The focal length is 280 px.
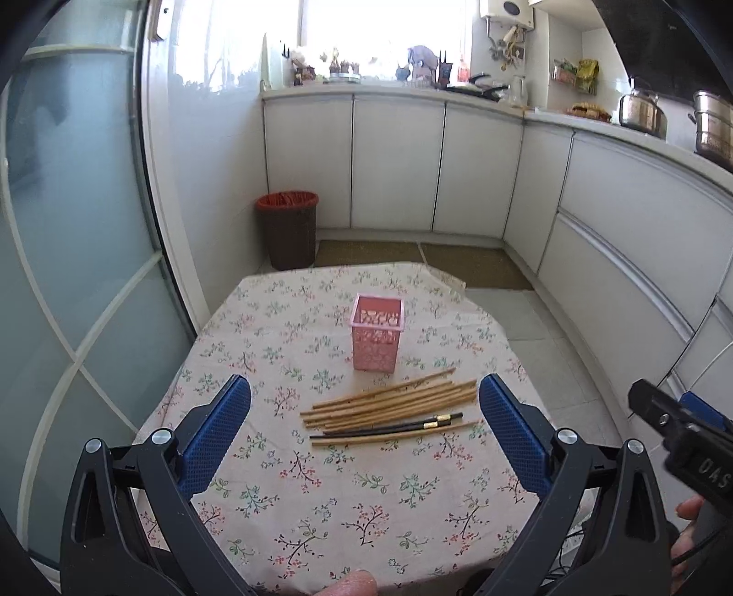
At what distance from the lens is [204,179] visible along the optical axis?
26.26 inches

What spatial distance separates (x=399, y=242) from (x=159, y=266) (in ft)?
3.892

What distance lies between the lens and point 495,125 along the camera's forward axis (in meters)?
1.019

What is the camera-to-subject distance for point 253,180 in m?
1.034

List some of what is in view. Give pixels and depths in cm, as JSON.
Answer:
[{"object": "pink plastic basket", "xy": [377, 338], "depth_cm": 40.7}, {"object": "thin wooden chopsticks", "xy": [394, 401], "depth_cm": 40.2}]

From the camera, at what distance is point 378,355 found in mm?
431

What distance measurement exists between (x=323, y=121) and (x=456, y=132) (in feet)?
1.930

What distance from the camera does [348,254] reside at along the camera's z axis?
131.7cm

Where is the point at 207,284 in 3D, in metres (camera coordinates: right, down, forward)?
(-0.477, -0.046, 0.754)

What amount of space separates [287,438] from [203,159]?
2.460 feet

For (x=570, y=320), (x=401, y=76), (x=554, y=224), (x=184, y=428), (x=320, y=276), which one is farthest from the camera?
(x=401, y=76)

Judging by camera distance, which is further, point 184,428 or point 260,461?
point 260,461

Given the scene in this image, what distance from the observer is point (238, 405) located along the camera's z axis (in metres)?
0.098

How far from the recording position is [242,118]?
81.6 centimetres

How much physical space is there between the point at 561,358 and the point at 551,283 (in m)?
0.320

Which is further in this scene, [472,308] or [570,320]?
[570,320]

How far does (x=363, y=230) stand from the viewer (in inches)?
54.34

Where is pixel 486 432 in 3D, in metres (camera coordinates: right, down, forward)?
(0.178, 0.195, 0.357)
